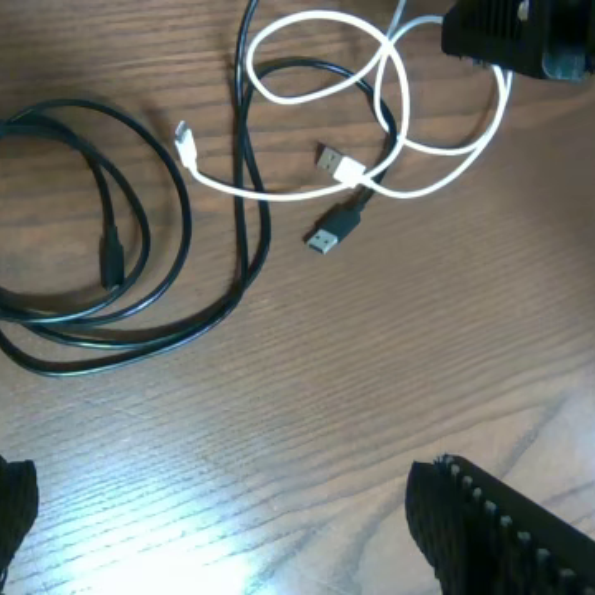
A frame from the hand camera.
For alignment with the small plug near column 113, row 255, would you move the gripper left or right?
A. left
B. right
A. left
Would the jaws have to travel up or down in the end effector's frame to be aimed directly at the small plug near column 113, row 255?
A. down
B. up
A. down
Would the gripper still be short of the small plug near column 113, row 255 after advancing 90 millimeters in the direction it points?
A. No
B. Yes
B. Yes
